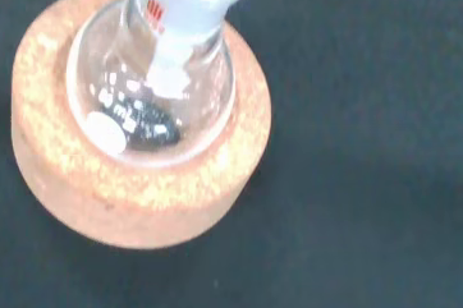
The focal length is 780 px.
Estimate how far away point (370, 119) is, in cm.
29.2
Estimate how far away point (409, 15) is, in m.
0.316
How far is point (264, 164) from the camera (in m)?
0.273
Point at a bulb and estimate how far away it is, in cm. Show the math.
Pixel: (149, 74)
Opposite edges: (72, 46), (232, 68)
Apparent size = √((232 - 72)² + (68 - 46)²) = 162 px
Actual size ≈ 4.7 cm
Depth = focal length × actual size / apparent size = 780 × 4.7 / 162 = 22.6 cm
